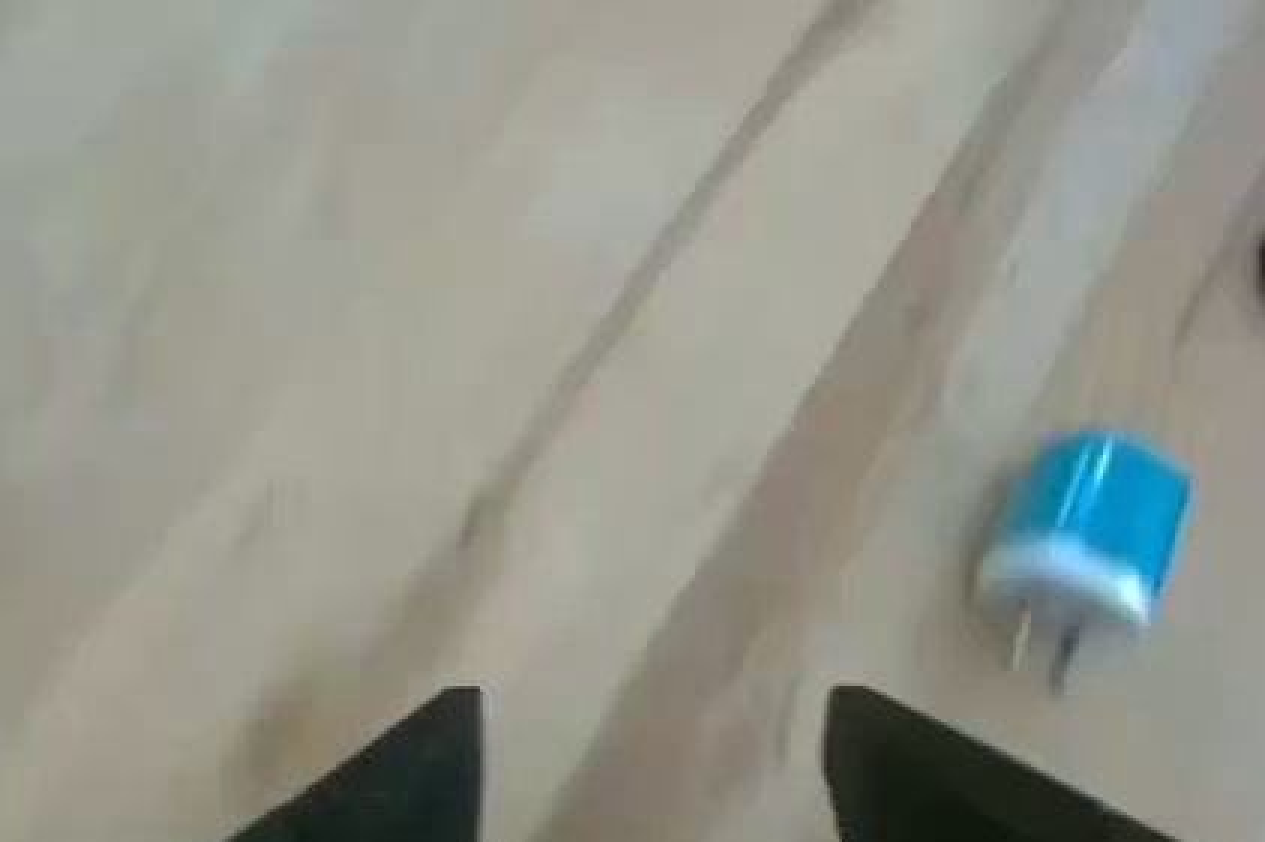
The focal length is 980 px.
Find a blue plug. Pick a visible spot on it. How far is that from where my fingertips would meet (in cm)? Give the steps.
Where the fingertips would meet: pixel (649, 718), depth ≈ 11.0 cm
Blue plug: pixel (1083, 546), depth ≈ 18.8 cm
Ahead = object depth − fingertip depth = 18.8 − 11.0 = 7.8 cm
Right of the fingertips ≈ 9.2 cm
Down from the fingertips ≈ -1.9 cm
Total distance = √(ahead² + right² + down²) = √(7.8² + 9.2² + (-1.9)²) = 12.2 cm
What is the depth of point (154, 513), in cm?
18.8
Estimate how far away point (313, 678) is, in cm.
18.7
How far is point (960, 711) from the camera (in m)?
0.208
